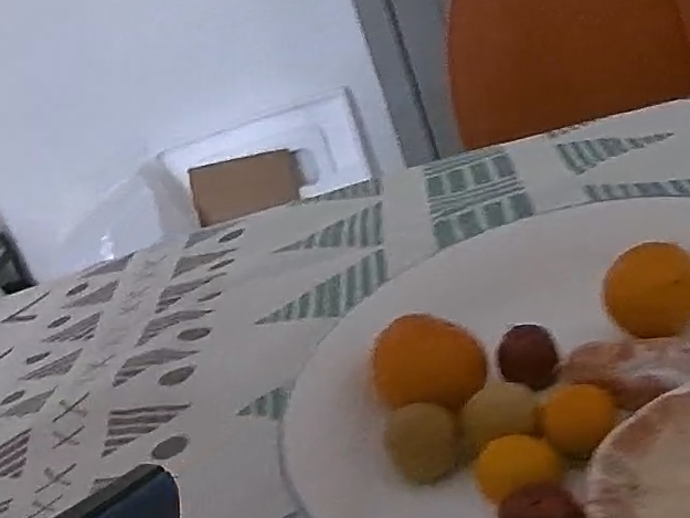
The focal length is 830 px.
**Question:** Seen from the reverse side of a transparent slide of this photo, which side of the peeled segment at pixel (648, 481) is the green fruit at pixel (422, 441) on: right or left?
**Answer:** right

**Question:** Sorting the green fruit at pixel (422, 441) and the peeled segment by pixel x in ascending order, which comes first, the peeled segment or the green fruit at pixel (422, 441)?
**Answer:** the green fruit

